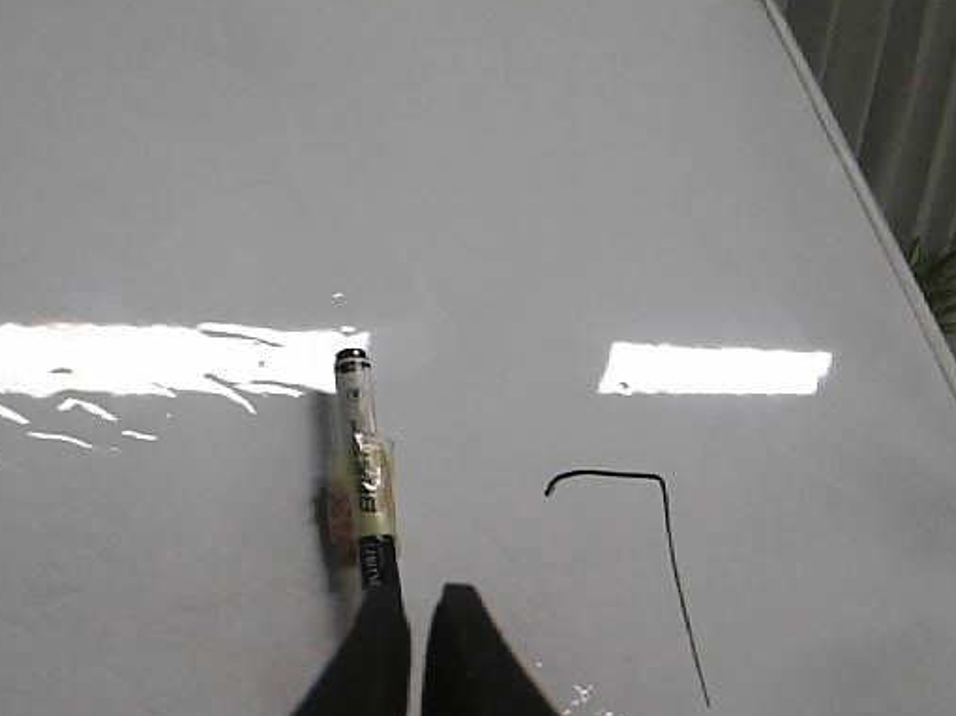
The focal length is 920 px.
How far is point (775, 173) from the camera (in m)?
0.633
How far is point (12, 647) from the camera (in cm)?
29.9
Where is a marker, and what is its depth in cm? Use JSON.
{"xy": [366, 450], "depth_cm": 33.6}
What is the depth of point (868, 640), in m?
0.487
